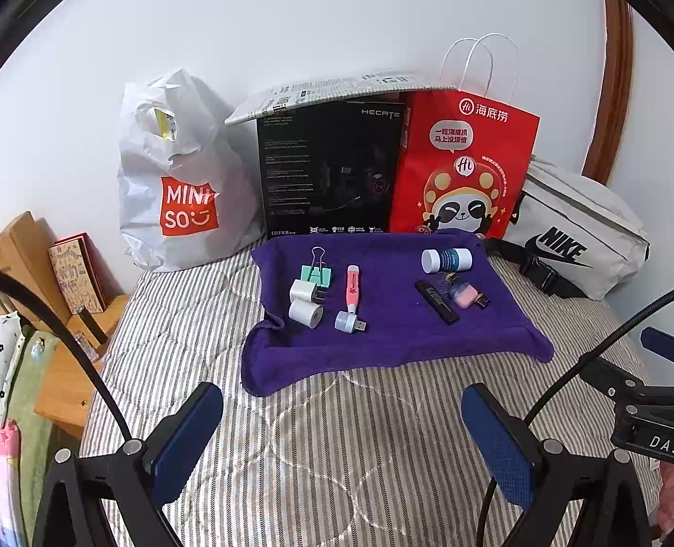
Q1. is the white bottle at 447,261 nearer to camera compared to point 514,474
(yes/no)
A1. No.

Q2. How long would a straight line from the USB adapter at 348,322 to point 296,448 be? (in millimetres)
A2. Just about 152 millimetres.

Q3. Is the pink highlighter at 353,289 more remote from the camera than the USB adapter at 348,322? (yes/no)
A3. Yes.

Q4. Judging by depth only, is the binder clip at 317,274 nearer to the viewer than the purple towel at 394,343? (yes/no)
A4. No.

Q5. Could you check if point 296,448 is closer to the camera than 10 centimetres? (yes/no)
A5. No.

